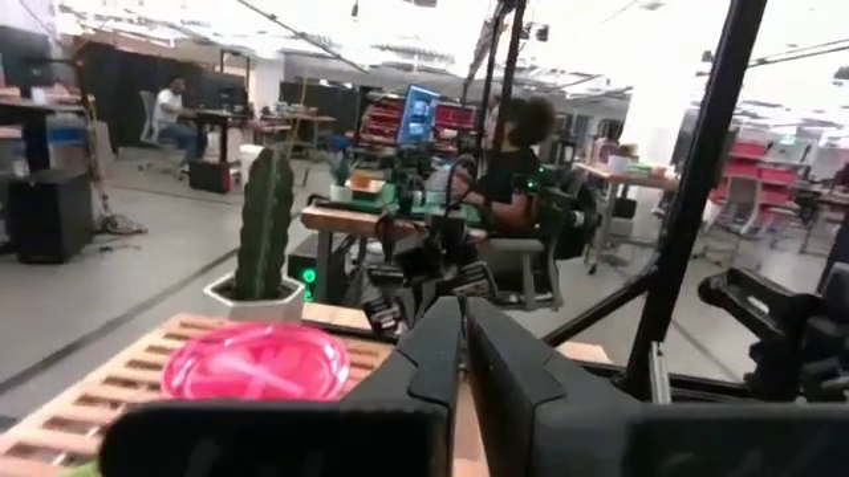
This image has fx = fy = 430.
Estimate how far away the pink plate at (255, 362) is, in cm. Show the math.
Actual span ≈ 15.8 cm
Edge pixels: (170, 360), (348, 363)
Span in the image = √((348 - 170)² + (363 - 360)²) = 178 px
Depth = focal length · actual span / span in the image = 430 · 15.8 / 178 = 38.2 cm
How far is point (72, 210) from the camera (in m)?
3.144
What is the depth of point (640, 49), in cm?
469.3
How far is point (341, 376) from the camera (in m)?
0.406
